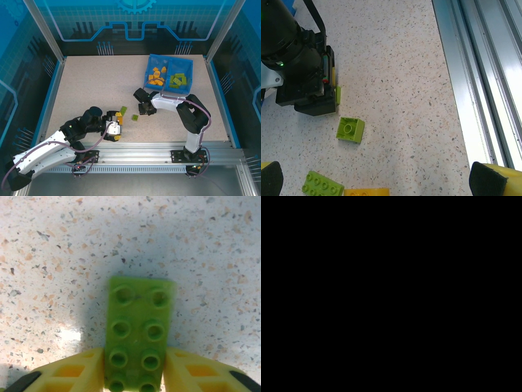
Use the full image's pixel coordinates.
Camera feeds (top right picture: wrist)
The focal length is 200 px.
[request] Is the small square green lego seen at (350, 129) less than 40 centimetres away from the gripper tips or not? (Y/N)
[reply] Y
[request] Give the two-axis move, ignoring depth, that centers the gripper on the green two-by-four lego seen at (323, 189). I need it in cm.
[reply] 7.4 centimetres left and 16.4 centimetres down, roughly.
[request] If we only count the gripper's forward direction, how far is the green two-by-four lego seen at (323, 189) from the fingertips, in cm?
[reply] Around 12.0 centimetres to go.
